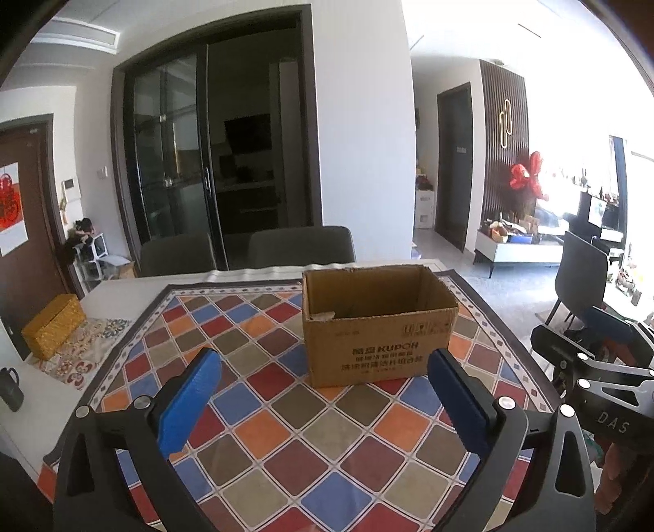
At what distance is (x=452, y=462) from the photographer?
0.246 m

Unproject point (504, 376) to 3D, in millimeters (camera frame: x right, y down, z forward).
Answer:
(342, 186, 361)

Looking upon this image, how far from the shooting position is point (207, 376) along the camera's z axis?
0.096m

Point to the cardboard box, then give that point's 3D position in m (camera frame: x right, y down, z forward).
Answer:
(380, 323), at (0.076, 0.061, 0.330)

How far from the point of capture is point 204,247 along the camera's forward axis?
927 millimetres

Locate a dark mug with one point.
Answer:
(10,389)

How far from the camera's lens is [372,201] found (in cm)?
148.9

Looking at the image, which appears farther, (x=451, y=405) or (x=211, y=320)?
(x=211, y=320)

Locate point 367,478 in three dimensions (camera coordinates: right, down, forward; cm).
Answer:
(5.7, 26.1, 25.0)

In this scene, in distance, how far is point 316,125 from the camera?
126.1 centimetres

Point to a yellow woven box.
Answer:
(53, 325)

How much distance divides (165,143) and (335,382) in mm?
1880

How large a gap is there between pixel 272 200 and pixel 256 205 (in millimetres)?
206

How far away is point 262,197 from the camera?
2.820m

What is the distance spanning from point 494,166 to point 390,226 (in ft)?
5.327

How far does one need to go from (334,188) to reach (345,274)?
3.676 ft

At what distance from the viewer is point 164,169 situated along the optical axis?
1.438 m

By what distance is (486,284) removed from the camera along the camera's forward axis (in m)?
2.057

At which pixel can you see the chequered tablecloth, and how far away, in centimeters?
(262, 434), 31.7 centimeters

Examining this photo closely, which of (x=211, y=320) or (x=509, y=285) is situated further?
(x=509, y=285)

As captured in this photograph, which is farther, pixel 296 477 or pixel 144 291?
pixel 144 291
